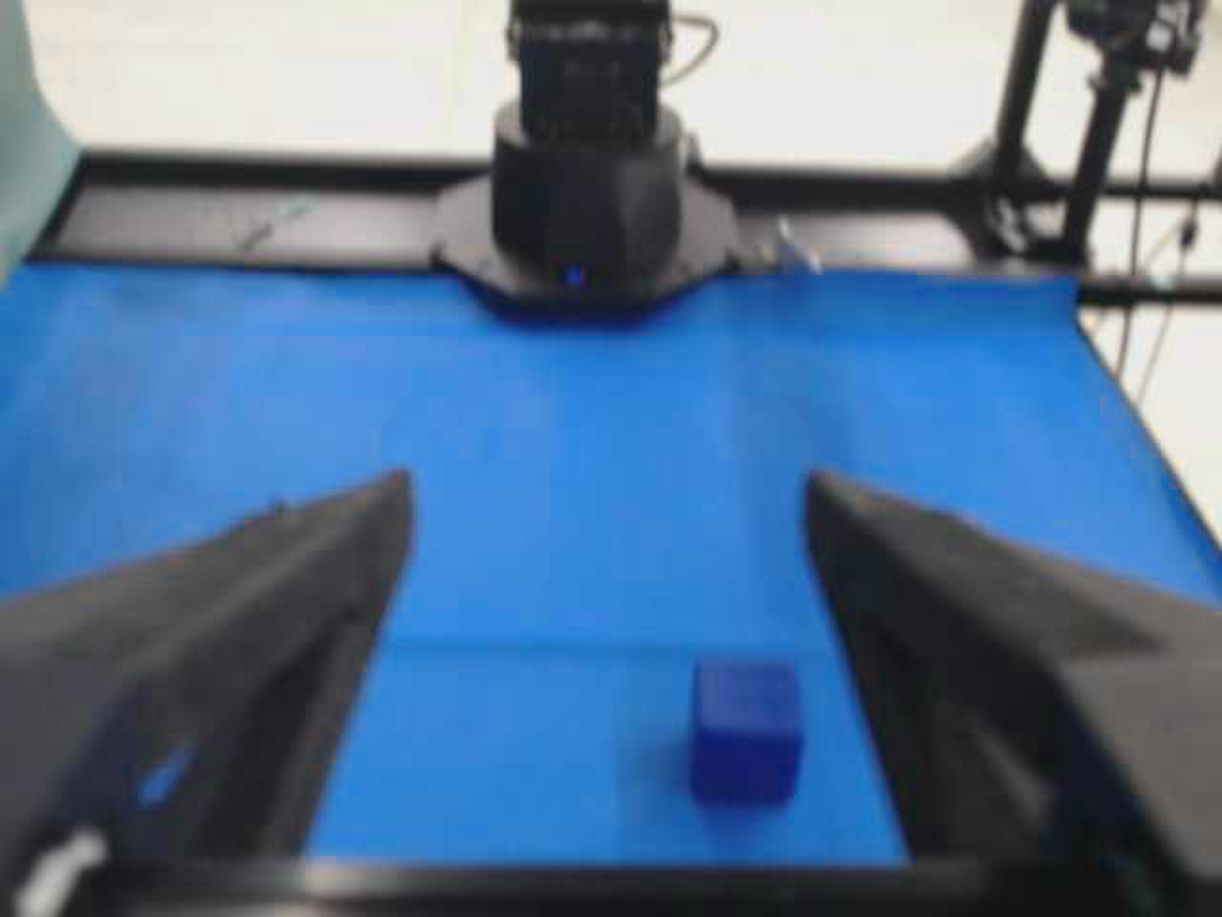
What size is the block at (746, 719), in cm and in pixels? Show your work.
Actual span ≈ 5.2 cm
Edges: (743, 803), (749, 663)
Span in pixels = √((749 − 743)² + (803 − 663)²) = 140 px
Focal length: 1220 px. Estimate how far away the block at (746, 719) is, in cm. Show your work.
Depth = focal length × actual span ÷ span in pixels = 1220 × 5.2 ÷ 140 = 45.3 cm
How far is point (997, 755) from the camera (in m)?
0.13
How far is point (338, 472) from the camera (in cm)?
62.5
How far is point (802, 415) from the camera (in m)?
0.68
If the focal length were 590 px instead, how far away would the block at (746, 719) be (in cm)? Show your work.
Depth = focal length × actual span ÷ span in pixels = 590 × 5.2 ÷ 140 = 21.9 cm
